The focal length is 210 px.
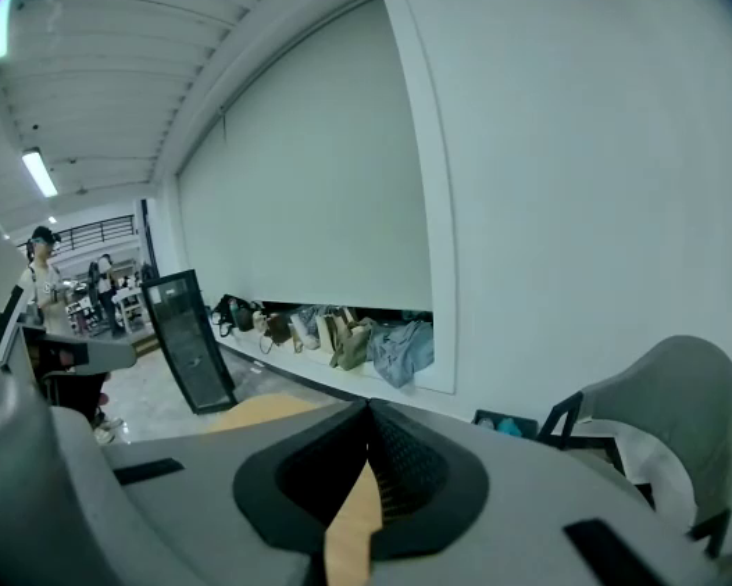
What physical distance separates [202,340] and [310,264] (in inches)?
37.79

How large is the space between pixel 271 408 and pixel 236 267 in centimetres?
160.6

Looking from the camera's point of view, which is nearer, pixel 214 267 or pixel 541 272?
pixel 541 272

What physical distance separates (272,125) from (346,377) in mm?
1812

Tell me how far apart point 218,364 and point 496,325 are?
5.702 feet

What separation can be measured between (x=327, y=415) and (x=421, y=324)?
1.127 meters

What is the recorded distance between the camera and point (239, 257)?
180.3 centimetres

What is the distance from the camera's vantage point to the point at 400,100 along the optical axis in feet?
2.662

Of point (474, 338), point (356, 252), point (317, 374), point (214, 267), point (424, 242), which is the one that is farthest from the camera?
point (214, 267)

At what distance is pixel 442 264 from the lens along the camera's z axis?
77.4cm

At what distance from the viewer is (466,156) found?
24.27 inches

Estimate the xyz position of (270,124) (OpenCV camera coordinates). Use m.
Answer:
(-0.708, -1.232, 1.221)

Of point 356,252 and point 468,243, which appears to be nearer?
point 468,243

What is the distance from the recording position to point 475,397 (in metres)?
0.838

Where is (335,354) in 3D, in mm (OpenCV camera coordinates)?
(-167, 337, 1115)

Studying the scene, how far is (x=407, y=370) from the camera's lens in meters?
0.955

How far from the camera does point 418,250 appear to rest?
3.299 feet

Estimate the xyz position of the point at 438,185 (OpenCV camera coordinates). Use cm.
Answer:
(26.3, -39.5, 69.6)

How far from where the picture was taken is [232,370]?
1891 millimetres

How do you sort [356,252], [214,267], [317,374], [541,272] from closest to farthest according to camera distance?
[541,272] → [356,252] → [317,374] → [214,267]

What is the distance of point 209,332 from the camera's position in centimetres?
128.4

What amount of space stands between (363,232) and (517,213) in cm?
74.9

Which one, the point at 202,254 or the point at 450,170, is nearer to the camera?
the point at 450,170
